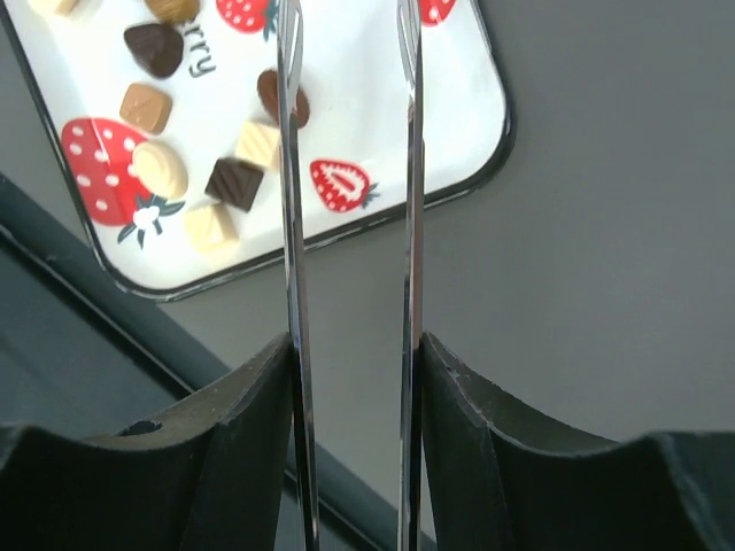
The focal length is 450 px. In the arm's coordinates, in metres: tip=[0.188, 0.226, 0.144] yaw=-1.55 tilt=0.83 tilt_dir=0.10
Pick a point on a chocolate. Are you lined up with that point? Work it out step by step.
Chocolate: at (154, 43)
Going straight down, the gripper lands at: (376, 302)
Offset right in the image ≈ -0.131 m
Offset up in the image ≈ 0.153 m
Image right, in the arm's axes = (cos(yaw), sin(yaw)) = (cos(-1.55), sin(-1.55)) = (0.021, -1.000)
Image up, in the arm's axes = (-sin(yaw), cos(yaw)) = (1.000, 0.021)
Move = offset right × image right + offset up × image up = -0.131 × (0.021, -1.000) + 0.153 × (1.000, 0.021) = (0.150, 0.134) m
Target = tip + move = (0.188, 0.226) + (0.150, 0.134) = (0.338, 0.360) m
Length of the move = √(0.150² + 0.134²) = 0.201 m
Lined up (within 0.02 m)? 0.201 ≥ 0.02, so no
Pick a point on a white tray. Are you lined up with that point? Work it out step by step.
White tray: at (80, 68)
Going straight down, the gripper lands at: (376, 302)
Offset right in the image ≈ -0.186 m
Offset up in the image ≈ 0.145 m
Image right, in the arm's axes = (cos(yaw), sin(yaw)) = (cos(-1.55), sin(-1.55)) = (0.021, -1.000)
Image up, in the arm's axes = (-sin(yaw), cos(yaw)) = (1.000, 0.021)
Move = offset right × image right + offset up × image up = -0.186 × (0.021, -1.000) + 0.145 × (1.000, 0.021) = (0.141, 0.189) m
Target = tip + move = (0.188, 0.226) + (0.141, 0.189) = (0.329, 0.415) m
Length of the move = √(0.141² + 0.189²) = 0.236 m
Lined up (within 0.02 m)? 0.236 ≥ 0.02, so no
